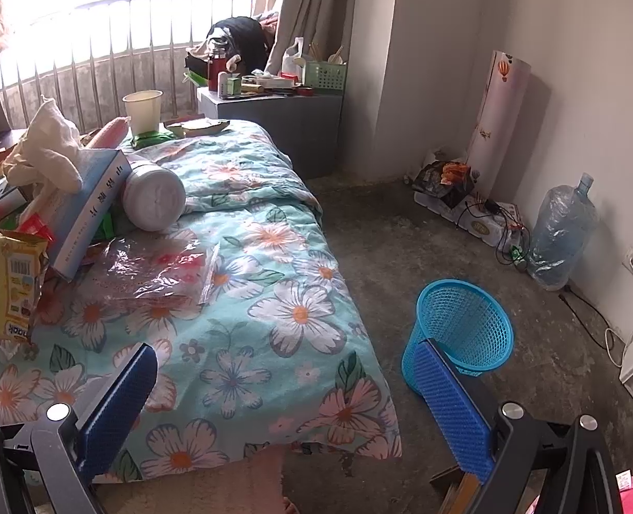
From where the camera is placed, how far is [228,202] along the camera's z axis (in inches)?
14.33

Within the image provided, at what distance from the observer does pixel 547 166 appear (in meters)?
1.172

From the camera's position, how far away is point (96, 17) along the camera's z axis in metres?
1.313

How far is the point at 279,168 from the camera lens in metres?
0.444

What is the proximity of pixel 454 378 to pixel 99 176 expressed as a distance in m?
0.305

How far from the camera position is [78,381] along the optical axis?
0.175m

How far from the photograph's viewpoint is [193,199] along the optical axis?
34.9 centimetres

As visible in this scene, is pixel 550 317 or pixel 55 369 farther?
pixel 550 317

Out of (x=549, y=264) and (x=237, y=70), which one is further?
(x=237, y=70)

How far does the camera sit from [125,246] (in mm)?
290

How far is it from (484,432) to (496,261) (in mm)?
1340

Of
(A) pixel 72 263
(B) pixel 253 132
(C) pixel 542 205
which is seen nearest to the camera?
(A) pixel 72 263

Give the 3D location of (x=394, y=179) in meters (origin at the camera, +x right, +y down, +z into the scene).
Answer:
(0.409, -0.401, 1.591)

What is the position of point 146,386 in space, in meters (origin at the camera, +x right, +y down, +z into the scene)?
(-0.057, 0.045, 0.091)

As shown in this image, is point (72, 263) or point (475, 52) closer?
point (72, 263)

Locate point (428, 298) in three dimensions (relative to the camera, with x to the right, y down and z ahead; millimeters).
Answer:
(268, 97, 720)

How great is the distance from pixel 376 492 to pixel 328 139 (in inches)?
53.52

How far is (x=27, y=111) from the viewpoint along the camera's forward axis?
1.421 meters

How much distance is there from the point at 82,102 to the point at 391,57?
6.969 ft

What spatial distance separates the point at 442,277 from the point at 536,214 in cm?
73.8

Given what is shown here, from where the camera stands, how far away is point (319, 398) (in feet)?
0.700

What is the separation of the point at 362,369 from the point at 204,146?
0.404 meters

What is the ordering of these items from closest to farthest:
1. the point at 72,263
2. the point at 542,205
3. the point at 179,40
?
1. the point at 72,263
2. the point at 542,205
3. the point at 179,40
